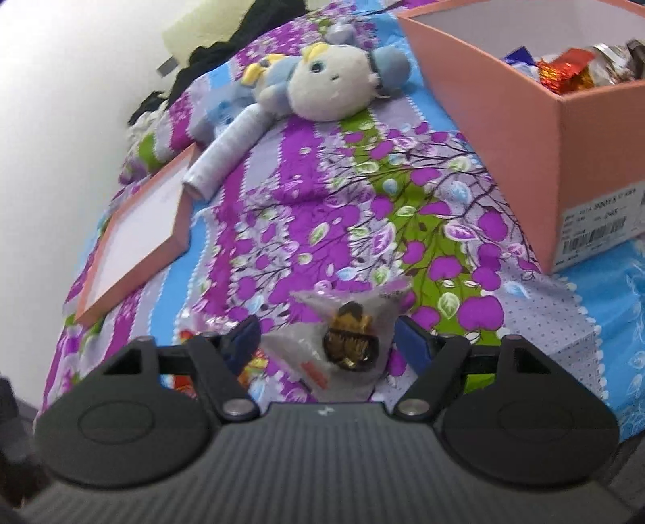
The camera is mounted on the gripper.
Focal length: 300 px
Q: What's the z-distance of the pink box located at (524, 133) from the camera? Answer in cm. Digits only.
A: 11.6
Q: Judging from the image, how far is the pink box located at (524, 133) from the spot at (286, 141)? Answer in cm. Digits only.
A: 37.5
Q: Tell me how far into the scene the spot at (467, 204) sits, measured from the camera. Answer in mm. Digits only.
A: 207
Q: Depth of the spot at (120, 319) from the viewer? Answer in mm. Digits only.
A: 365
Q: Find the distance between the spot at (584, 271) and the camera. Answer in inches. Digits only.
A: 5.3
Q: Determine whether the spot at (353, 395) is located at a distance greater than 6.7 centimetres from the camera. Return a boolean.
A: true
